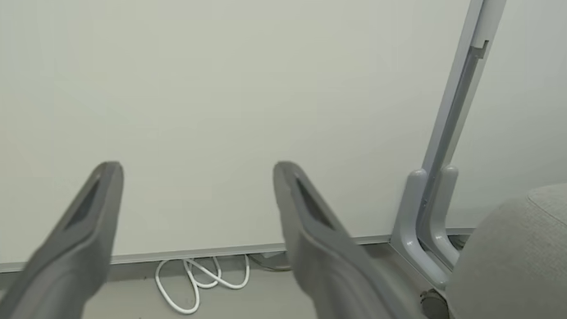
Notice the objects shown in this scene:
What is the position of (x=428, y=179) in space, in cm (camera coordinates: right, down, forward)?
(30.1, 4.1, 91.6)

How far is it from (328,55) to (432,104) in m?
0.248

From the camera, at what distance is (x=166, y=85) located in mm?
624

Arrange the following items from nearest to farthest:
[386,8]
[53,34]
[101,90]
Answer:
[53,34] → [101,90] → [386,8]

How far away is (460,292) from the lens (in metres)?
0.687

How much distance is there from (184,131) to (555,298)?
0.552m

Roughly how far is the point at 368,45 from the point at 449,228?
1.697 feet

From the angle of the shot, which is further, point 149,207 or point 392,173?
point 392,173

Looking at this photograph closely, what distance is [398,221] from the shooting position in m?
0.928

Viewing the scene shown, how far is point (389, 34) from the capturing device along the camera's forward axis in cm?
72.3

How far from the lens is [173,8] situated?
1.895ft

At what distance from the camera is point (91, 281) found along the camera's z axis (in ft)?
0.255

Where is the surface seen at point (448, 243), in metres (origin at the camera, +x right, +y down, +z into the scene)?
(0.354, 0.184, 0.956)

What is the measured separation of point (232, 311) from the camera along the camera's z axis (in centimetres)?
77.0

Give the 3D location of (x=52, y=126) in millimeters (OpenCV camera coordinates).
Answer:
(-366, -52, 587)

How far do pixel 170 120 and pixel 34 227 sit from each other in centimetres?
31.3

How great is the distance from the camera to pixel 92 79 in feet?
1.897

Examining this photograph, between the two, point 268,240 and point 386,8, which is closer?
point 386,8

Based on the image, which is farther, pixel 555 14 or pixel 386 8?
pixel 555 14

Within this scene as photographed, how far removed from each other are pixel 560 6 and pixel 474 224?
492mm

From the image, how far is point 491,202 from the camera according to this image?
101.5cm

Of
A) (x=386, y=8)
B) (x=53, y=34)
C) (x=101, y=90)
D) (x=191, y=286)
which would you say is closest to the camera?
(x=53, y=34)

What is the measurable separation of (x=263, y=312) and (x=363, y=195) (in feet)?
1.013
